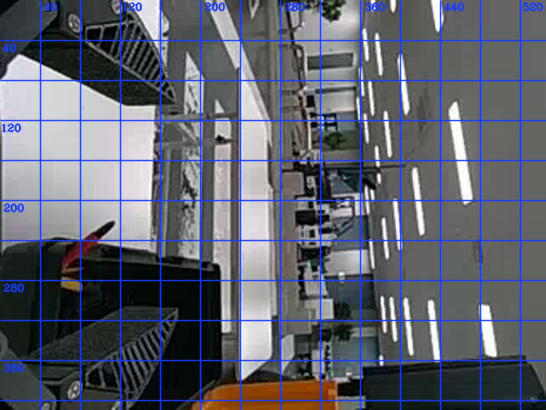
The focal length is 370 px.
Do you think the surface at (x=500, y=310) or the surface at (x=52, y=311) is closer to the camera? the surface at (x=52, y=311)
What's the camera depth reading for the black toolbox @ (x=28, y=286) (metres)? about 0.26 m
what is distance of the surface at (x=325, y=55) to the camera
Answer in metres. about 8.87 m
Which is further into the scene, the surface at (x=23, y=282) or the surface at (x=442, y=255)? the surface at (x=442, y=255)
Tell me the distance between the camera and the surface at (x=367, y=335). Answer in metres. about 9.09 m
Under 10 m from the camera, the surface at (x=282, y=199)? yes
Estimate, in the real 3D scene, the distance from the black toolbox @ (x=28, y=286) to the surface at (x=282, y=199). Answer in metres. about 6.81 m
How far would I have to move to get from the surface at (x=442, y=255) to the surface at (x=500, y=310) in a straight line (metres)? about 1.82 m
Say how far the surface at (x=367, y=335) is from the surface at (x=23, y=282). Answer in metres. about 9.74 m
